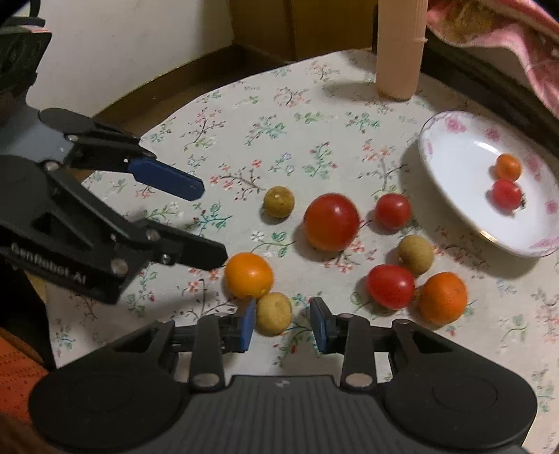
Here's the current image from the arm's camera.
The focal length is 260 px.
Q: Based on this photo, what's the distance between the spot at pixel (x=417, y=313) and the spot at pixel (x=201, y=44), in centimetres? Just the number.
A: 113.9
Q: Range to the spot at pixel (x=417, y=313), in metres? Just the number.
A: 0.164
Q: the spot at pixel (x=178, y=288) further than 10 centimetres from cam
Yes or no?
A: Yes.
